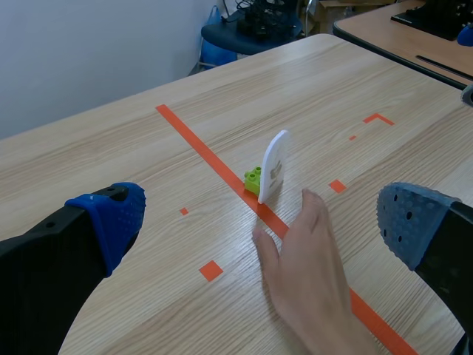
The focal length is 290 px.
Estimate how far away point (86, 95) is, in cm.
116.2
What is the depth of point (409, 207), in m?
0.093
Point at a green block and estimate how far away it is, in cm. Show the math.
Position in the image: (252, 177)
Edges: (252, 169), (252, 192)
Span in the image = 192 - 169 = 23 px
True span: about 3.1 cm
Depth = focal length * true span / span in the image = 290 * 3.1 / 23 = 39.1 cm
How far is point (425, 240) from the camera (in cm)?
8.6
